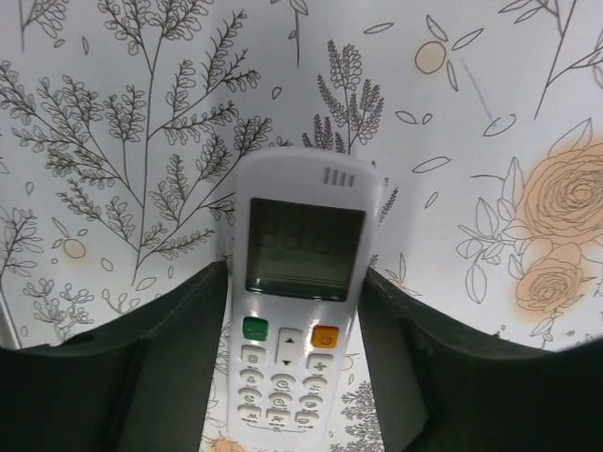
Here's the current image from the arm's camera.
real distance the spot at pixel column 189, row 368 to the spot at pixel column 536, row 115 - 13 cm.
far object the spot at pixel column 189, row 368 vs the spot at pixel column 537, row 336 - The spot at pixel column 537, row 336.
the spot at pixel column 520, row 123 distance to camera - 12 cm.
depth at the spot at pixel column 345, row 431 - 20 cm.
the spot at pixel column 232, row 242 range from camera - 15 cm.
the spot at pixel column 536, row 115 camera depth - 12 cm.
